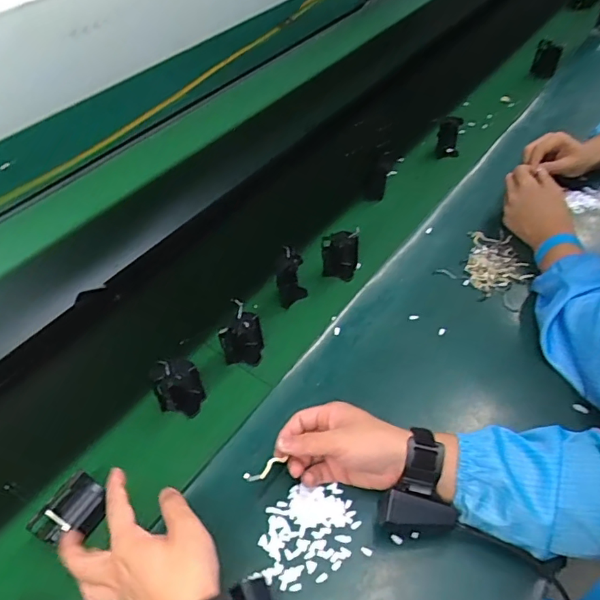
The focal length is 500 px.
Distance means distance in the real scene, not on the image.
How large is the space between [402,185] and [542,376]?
0.42m

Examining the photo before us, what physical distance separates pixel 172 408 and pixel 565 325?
48.7 cm

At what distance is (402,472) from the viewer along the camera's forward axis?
48.3 cm

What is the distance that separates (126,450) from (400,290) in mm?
412

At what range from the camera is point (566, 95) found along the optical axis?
963 millimetres

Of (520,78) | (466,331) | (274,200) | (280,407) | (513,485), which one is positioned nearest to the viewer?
(513,485)

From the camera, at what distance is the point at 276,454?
0.51 metres

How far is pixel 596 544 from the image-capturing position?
439mm

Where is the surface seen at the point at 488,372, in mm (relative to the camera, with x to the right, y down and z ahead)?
(239, 92, 629)

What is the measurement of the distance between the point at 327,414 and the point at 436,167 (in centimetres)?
57.8

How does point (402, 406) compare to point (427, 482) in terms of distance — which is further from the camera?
point (402, 406)

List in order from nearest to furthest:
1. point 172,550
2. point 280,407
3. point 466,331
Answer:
point 172,550 → point 280,407 → point 466,331

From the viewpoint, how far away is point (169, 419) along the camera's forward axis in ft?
2.00

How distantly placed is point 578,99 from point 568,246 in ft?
1.59

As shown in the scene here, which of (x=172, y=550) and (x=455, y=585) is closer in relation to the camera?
(x=172, y=550)

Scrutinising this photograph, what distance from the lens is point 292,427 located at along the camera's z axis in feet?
1.74

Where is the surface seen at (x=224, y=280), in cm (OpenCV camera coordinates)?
(-12.9, -3.3, 85.0)

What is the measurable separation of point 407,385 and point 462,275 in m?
0.20

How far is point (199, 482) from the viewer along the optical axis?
1.778ft

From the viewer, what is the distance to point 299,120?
111.4 centimetres

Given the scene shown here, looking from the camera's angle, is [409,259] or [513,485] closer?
[513,485]

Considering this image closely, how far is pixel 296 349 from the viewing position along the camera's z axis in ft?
2.17

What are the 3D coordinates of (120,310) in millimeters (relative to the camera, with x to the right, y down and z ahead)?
(-277, 16, 766)
